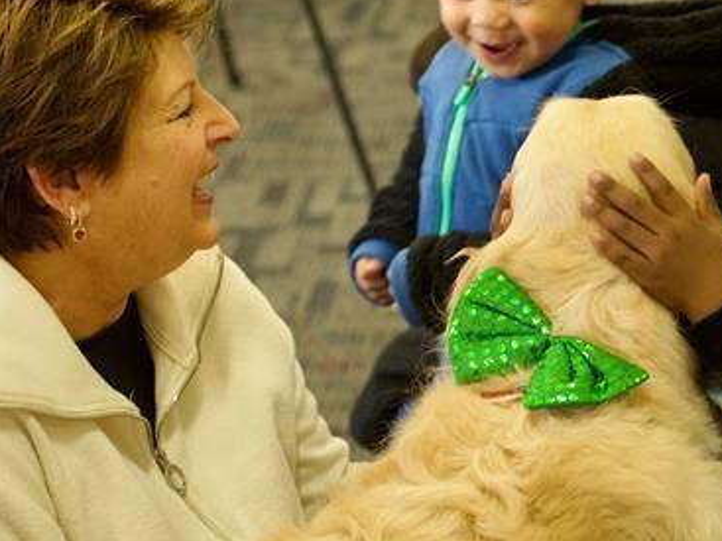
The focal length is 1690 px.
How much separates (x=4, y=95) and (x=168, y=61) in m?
0.18

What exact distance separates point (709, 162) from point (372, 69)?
258 centimetres

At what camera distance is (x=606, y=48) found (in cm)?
214

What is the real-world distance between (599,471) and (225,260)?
68 cm

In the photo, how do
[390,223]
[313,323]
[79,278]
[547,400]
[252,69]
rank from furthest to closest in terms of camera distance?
[252,69], [313,323], [390,223], [79,278], [547,400]

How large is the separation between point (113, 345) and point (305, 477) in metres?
0.30

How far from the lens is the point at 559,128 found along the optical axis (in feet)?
5.38

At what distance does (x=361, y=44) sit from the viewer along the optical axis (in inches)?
185

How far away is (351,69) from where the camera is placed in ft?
14.9

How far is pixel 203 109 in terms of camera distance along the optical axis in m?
1.83

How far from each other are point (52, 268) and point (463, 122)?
0.65m

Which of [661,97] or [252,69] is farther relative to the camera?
[252,69]

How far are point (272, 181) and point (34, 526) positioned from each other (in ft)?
7.99

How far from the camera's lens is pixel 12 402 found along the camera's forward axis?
1.63 m

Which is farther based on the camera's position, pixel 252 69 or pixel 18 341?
pixel 252 69

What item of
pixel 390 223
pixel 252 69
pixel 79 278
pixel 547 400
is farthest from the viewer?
pixel 252 69

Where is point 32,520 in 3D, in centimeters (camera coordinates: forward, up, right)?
(162, -24, -31)

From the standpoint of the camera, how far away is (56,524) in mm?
1659

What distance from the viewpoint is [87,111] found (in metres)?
1.73

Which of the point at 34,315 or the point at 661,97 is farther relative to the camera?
the point at 661,97

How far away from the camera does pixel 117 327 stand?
1894 millimetres

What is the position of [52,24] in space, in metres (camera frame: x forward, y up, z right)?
(1.74, 0.24, -0.31)

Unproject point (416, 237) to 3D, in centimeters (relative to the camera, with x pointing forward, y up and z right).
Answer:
(237, 5, 8)
